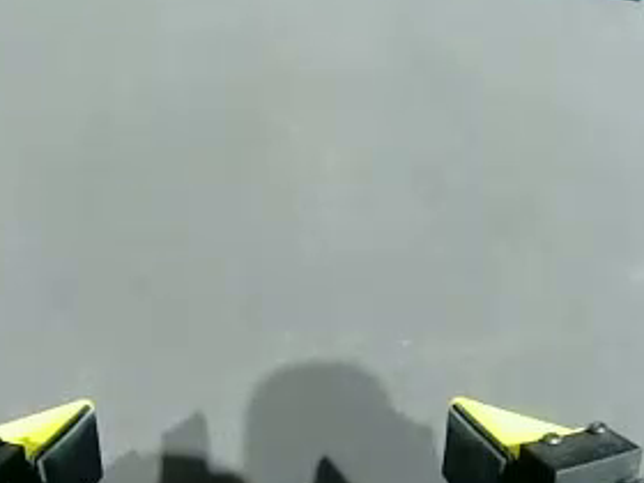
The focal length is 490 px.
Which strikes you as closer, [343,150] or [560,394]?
[560,394]

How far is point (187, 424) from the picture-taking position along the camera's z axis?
0.211 meters

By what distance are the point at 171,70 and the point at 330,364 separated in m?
0.218

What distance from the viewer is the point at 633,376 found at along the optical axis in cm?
25.5

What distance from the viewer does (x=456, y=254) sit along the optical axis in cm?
27.4

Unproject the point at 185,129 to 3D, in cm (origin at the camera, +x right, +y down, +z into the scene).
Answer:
(-8.3, -6.9, 28.5)

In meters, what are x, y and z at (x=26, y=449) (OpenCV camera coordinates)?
(-0.052, 0.038, 0.070)

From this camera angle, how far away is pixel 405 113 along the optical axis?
1.038ft

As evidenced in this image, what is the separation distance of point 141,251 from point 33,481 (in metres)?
0.188

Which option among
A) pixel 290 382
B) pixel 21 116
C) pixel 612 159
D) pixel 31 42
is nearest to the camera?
pixel 290 382

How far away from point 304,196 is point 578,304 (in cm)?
18.2

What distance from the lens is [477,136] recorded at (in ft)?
1.042

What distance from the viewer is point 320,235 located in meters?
0.266

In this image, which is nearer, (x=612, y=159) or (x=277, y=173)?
(x=277, y=173)

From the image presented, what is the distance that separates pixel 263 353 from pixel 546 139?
25.3cm

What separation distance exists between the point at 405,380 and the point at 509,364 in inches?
2.43

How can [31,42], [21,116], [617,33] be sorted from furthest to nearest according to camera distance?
1. [617,33]
2. [31,42]
3. [21,116]

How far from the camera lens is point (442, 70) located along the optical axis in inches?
13.50

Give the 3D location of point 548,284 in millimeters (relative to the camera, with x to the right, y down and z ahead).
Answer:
(139, 26, 275)

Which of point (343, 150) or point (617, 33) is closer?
point (343, 150)

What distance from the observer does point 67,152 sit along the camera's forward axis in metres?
0.265

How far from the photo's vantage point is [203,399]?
0.715 feet

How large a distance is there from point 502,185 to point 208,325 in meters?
0.203
